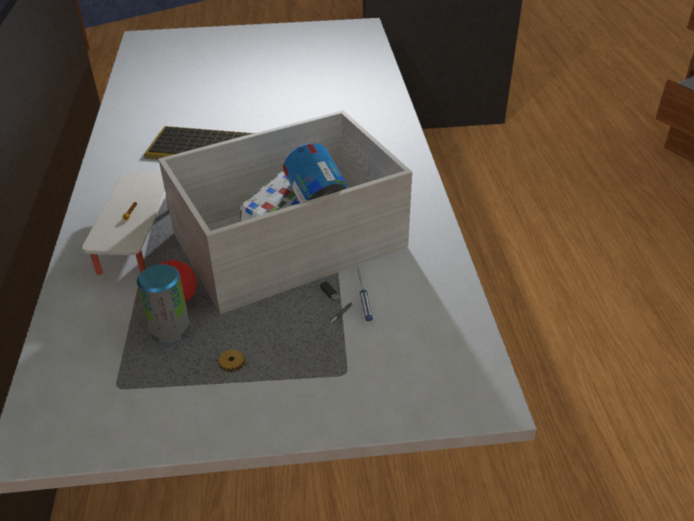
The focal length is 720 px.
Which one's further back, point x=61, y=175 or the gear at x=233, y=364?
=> Point x=61, y=175.
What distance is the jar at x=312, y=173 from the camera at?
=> 1.2 meters.
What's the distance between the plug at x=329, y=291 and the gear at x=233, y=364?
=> 0.2 meters.
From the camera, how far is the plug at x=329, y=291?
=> 1.3 meters.
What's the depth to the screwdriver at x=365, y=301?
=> 1.2 meters.
